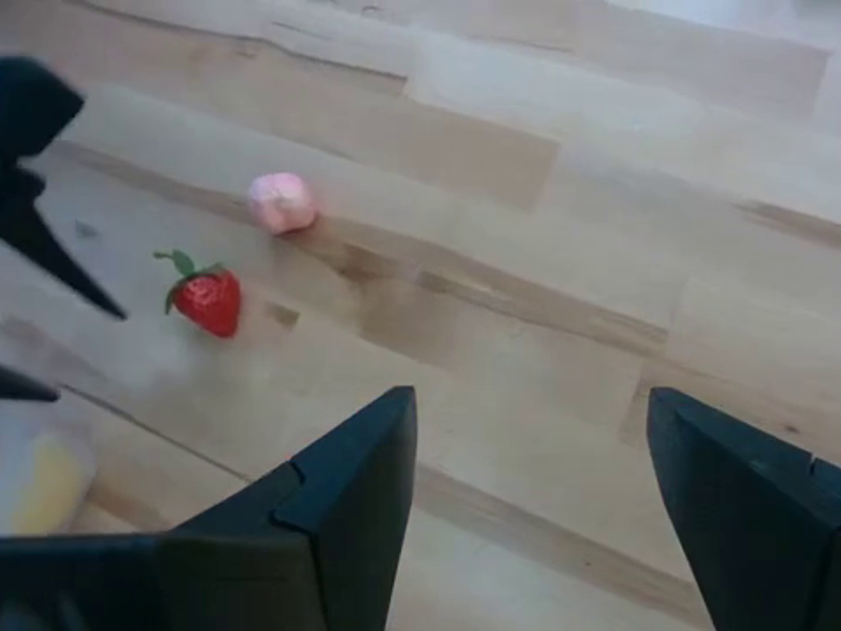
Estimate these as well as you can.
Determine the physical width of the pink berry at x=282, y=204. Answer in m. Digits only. 0.032
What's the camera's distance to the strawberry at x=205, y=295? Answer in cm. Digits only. 28.5
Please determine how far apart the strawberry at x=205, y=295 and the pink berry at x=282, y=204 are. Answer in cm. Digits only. 6.0
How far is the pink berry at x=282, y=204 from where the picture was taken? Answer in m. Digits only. 0.285
